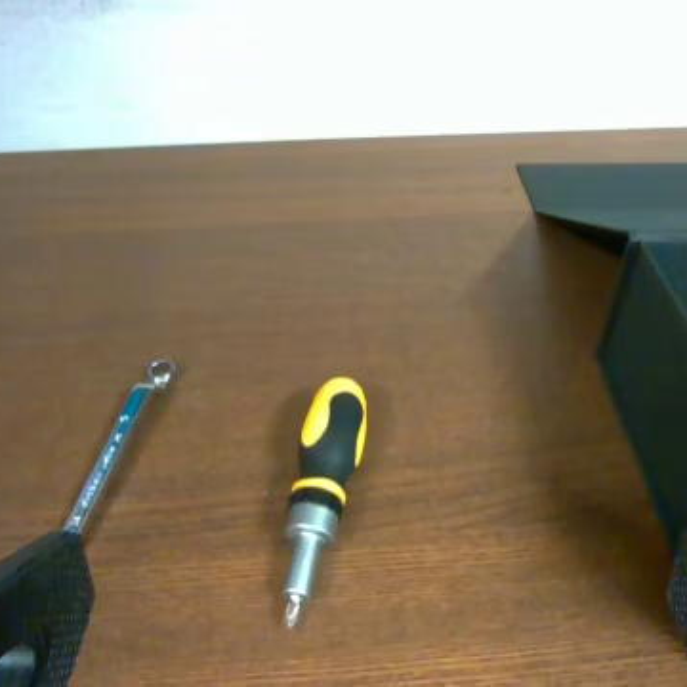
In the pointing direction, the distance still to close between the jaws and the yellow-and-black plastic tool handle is 0.170 meters.
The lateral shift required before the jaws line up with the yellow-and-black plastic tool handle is 0.022 meters to the left.
